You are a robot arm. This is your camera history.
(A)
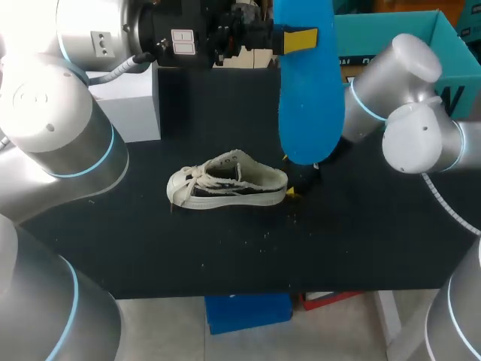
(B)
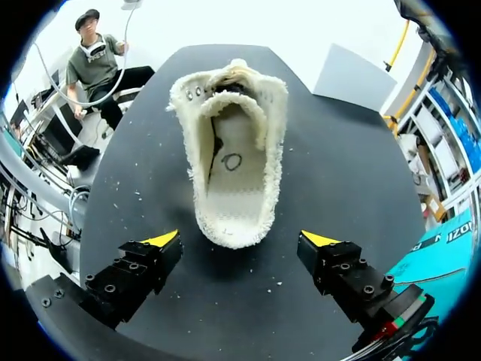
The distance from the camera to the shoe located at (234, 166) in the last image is 17.8 centimeters.
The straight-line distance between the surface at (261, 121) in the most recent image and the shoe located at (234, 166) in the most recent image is 6.2 centimeters.
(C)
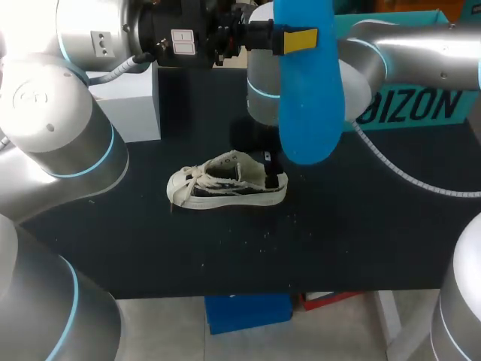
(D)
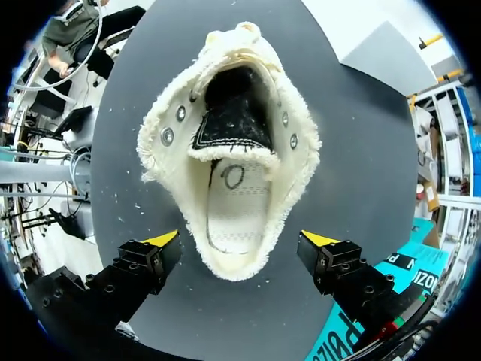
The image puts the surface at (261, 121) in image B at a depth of 13.7 centimeters.
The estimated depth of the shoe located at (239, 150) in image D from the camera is 8.1 centimeters.
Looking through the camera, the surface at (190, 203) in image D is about 10.9 centimeters away.
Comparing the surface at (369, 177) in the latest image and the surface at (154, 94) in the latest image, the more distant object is the surface at (369, 177) in the latest image.
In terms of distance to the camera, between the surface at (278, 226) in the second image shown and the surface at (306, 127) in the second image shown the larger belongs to the surface at (306, 127) in the second image shown.
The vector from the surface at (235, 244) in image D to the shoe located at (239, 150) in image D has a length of 11.5 centimeters.
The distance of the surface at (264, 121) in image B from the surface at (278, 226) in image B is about 10.8 centimeters.
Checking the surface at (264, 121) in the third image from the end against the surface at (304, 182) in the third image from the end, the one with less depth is the surface at (264, 121) in the third image from the end.
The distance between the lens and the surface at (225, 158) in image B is 18.1 centimeters.
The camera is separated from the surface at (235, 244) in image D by 15.9 centimeters.
